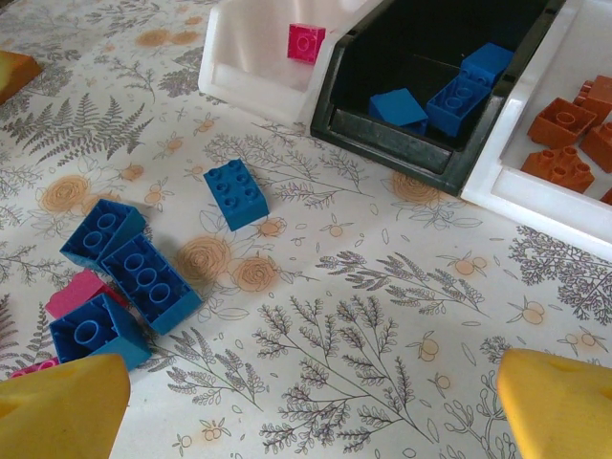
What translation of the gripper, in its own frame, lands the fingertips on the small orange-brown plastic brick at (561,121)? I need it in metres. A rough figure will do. 0.19 metres to the right, 0.03 metres up, 0.21 metres forward
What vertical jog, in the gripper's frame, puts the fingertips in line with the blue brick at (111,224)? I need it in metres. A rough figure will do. 0.04 metres down
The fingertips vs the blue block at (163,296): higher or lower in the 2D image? lower
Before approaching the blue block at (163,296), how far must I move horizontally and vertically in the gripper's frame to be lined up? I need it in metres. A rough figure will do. 0.09 metres to the left, 0.07 metres down
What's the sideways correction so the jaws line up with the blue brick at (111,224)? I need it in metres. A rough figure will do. 0.14 metres to the left
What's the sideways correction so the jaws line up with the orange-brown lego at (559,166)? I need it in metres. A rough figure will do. 0.17 metres to the right
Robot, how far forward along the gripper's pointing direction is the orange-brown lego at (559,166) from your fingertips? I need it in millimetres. 177 millimetres
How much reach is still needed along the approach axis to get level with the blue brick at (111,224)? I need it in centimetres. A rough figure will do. 18 centimetres
